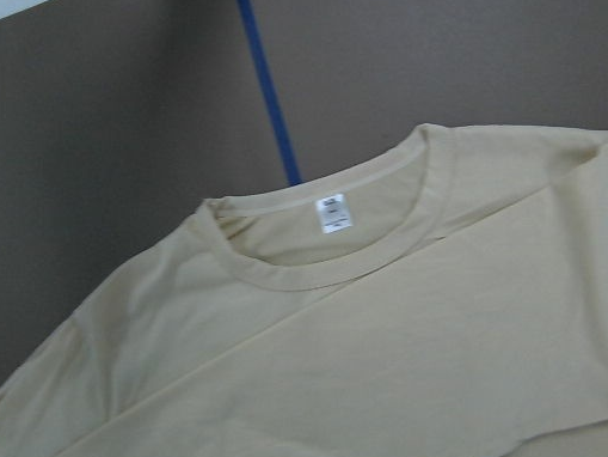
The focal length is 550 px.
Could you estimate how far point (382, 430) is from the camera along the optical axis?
0.381m

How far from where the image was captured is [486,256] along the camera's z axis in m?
0.388

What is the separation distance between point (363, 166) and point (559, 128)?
0.461ft

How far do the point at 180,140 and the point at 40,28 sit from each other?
171 millimetres

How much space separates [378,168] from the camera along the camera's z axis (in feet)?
1.341

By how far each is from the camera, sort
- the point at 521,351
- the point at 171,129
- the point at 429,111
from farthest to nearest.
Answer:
1. the point at 171,129
2. the point at 429,111
3. the point at 521,351

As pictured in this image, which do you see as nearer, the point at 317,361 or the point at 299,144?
the point at 317,361

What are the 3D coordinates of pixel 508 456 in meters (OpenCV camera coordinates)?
(0.133, 0.148, 0.368)

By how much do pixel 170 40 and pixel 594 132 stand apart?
332mm

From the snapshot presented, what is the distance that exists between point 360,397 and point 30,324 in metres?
0.259

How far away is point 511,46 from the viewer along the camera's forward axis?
40.7 cm

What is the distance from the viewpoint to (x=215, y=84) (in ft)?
1.433

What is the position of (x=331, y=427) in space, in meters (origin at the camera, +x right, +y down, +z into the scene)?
(0.019, 0.137, 0.386)

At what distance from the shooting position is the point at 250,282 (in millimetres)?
409

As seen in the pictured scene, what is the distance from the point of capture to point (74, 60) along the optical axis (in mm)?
459

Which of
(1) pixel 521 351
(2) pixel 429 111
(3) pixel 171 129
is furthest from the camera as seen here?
(3) pixel 171 129

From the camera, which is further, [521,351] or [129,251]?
[129,251]

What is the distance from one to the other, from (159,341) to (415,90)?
0.268 m

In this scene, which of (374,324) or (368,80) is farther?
(368,80)

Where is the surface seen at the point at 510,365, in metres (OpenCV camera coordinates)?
(0.138, 0.091, 0.375)

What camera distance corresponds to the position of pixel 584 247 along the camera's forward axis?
14.97 inches

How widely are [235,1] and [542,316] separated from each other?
33.3 centimetres

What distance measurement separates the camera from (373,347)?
39.0cm
